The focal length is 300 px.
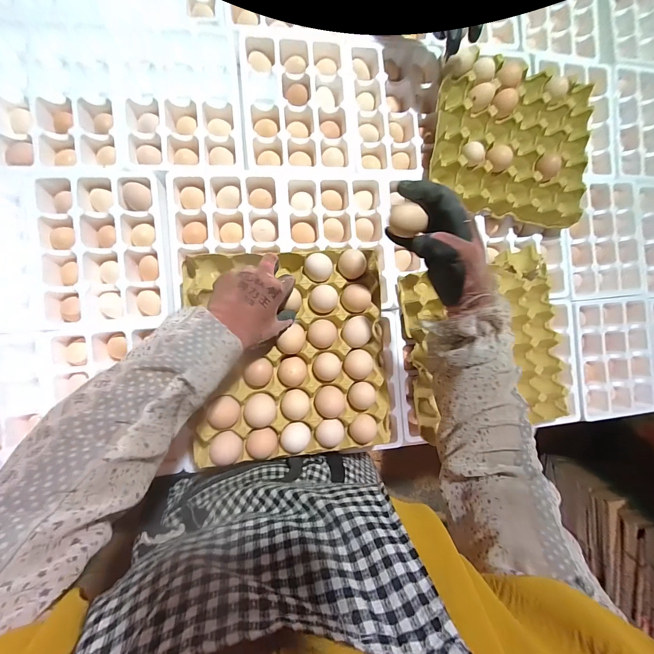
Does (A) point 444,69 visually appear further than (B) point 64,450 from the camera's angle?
Yes

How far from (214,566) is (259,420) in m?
0.22

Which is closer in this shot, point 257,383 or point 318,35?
point 257,383

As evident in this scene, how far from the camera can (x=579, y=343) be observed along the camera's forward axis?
1.992ft

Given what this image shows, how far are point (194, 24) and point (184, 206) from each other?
0.31 metres

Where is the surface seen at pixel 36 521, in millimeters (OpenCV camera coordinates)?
(-189, 126, 194)

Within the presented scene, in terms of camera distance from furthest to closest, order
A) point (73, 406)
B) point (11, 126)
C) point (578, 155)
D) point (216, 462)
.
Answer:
point (578, 155), point (11, 126), point (216, 462), point (73, 406)

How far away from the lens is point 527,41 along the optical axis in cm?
61.9

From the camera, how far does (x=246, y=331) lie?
1.078 ft

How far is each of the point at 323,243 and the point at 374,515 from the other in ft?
1.35

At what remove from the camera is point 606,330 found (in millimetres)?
660

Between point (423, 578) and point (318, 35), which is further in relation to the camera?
point (318, 35)

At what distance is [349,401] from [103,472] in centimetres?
29.1

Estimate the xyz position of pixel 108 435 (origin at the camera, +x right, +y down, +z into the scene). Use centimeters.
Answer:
(-18.0, 9.0, 24.7)

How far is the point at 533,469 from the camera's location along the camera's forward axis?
29.4 centimetres

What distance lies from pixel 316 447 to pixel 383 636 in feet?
0.85

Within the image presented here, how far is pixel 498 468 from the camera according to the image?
308 millimetres

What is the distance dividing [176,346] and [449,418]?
302 millimetres

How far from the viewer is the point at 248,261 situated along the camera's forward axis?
42.1 cm

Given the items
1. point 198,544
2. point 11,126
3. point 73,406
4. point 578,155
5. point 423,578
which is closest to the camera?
point 423,578

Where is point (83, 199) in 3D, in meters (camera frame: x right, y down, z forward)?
(-0.388, -0.204, 0.478)

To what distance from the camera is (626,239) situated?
0.67 metres

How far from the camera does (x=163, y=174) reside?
485 mm
